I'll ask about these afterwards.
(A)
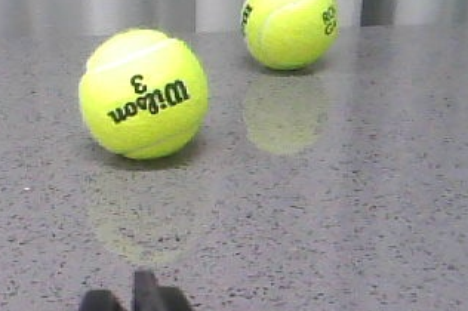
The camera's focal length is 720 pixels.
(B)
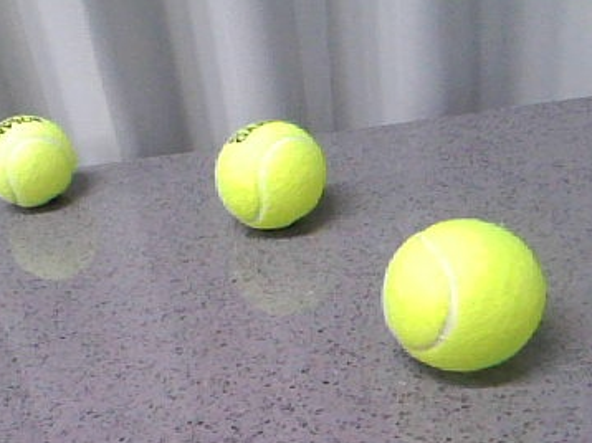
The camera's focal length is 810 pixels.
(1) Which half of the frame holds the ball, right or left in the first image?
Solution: Left.
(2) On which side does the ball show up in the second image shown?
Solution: Right.
